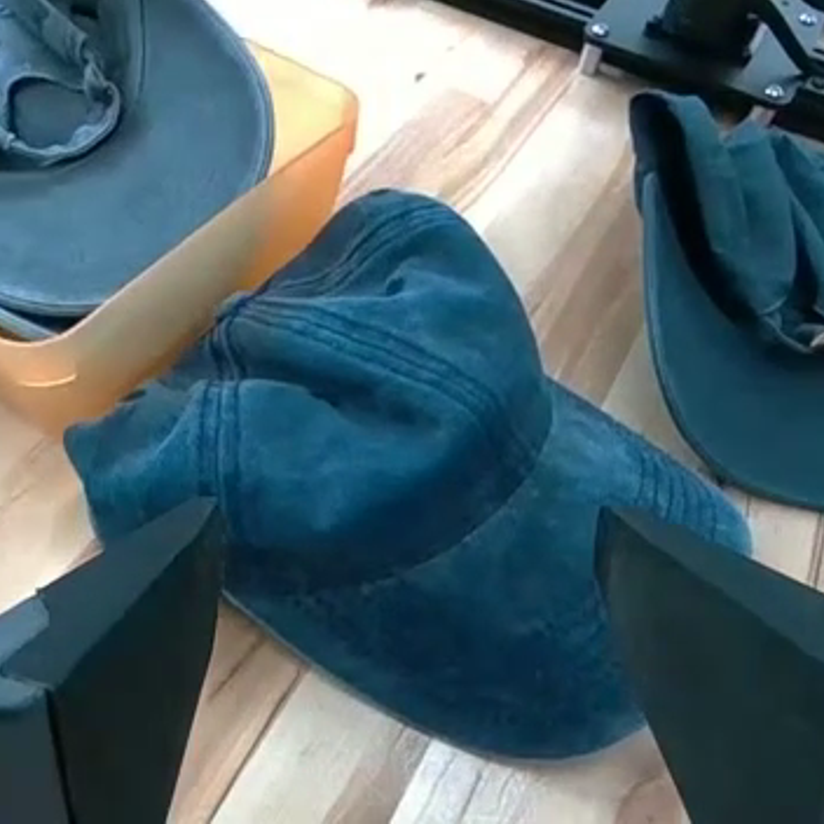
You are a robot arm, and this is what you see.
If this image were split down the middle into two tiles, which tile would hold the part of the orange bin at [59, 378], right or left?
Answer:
Left.
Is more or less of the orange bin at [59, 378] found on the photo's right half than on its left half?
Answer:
Less.
